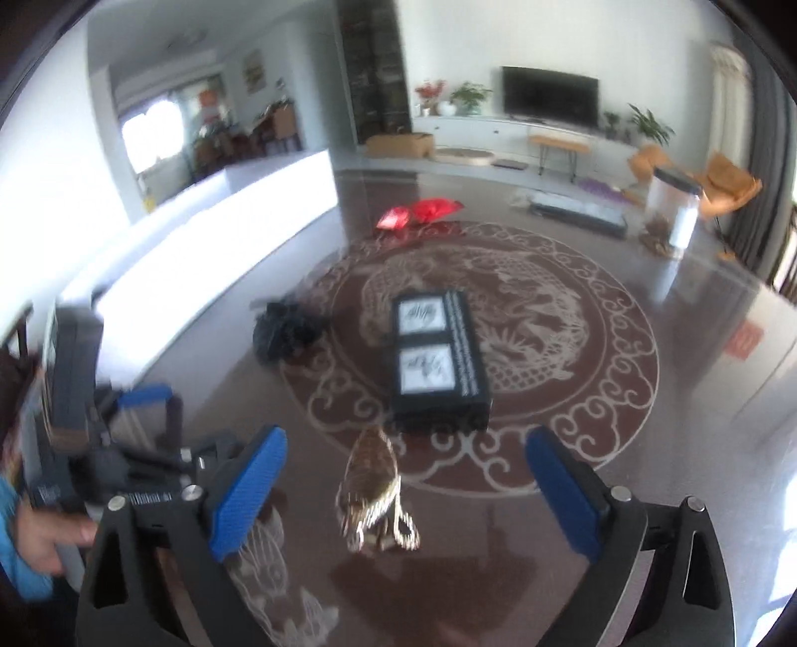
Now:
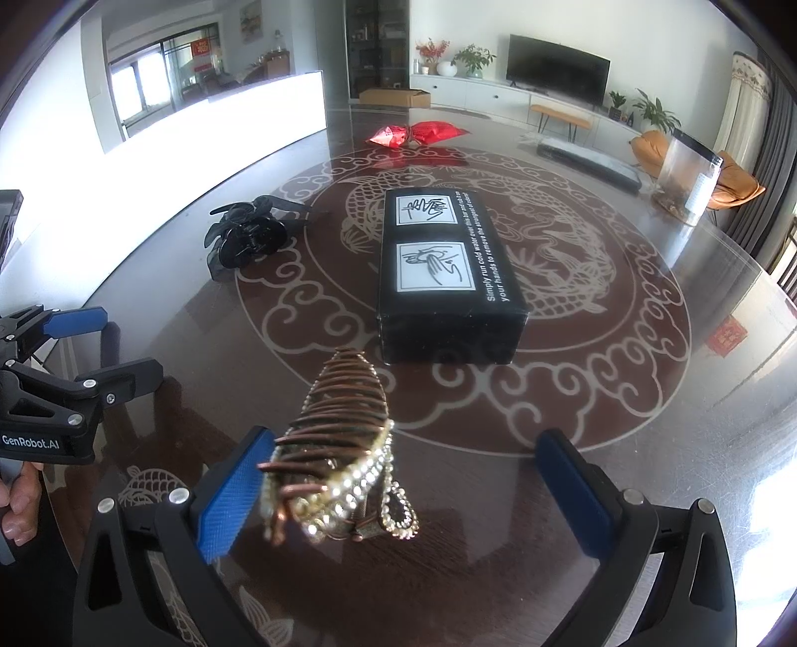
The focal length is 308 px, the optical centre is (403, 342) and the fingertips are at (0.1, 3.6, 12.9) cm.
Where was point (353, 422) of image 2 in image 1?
[376, 479]
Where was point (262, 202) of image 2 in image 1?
[295, 307]
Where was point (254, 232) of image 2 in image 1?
[292, 333]
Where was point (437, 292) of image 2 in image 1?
[427, 392]
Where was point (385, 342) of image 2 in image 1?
[396, 423]
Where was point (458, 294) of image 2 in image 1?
[442, 392]
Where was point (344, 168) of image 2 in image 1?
[358, 257]
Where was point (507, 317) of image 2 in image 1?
[476, 405]
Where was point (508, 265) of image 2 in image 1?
[480, 362]
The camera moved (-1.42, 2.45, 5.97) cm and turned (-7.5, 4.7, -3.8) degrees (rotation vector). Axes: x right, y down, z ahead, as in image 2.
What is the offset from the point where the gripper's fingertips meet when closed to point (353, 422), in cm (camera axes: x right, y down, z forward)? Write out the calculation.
In image 1: (376, 479)
Lens distortion: too large to triangulate
Depth ≈ 8.6 cm
Right of the camera = (x - centre x) × depth / focal length = (353 - 403) × 8.6 / 308 = -1.4 cm
Down from the camera = (y - centre y) × depth / focal length = (422 - 342) × 8.6 / 308 = 2.2 cm
Offset = (right, down, depth) - fingertips = (-1.4, 2.2, 8.6) - (0.1, 3.6, 12.9) = (-1.5, -1.4, -4.3) cm
Between the fingers? no
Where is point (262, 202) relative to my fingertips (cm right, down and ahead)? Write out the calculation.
In image 1: (295, 307)
Lens distortion: too large to triangulate
Depth ≈ 17.5 cm
Right of the camera ≈ -9.5 cm
Down from the camera ≈ -9.3 cm
Offset = (right, down, depth) - fingertips = (-9.5, -9.3, 17.5) - (0.1, 3.6, 12.9) = (-9.6, -12.9, 4.6) cm
Between the fingers? no
